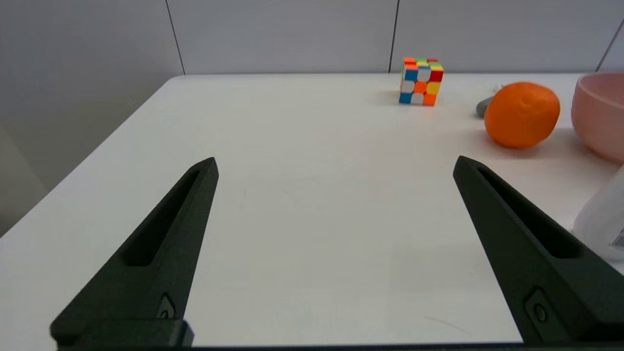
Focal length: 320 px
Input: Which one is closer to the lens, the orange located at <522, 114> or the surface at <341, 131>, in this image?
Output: orange located at <522, 114>
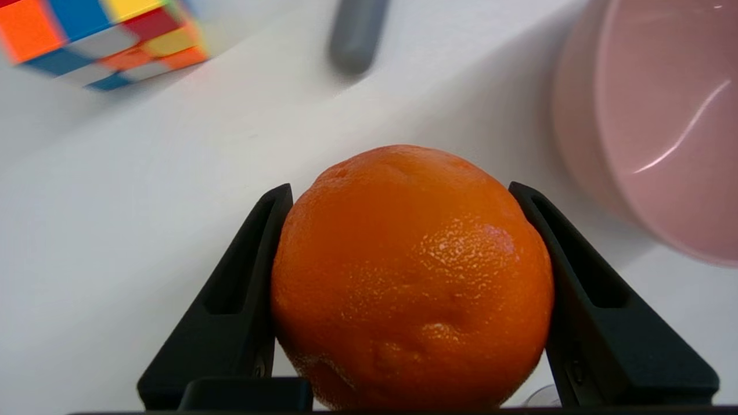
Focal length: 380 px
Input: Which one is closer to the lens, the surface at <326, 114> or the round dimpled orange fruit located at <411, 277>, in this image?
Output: round dimpled orange fruit located at <411, 277>
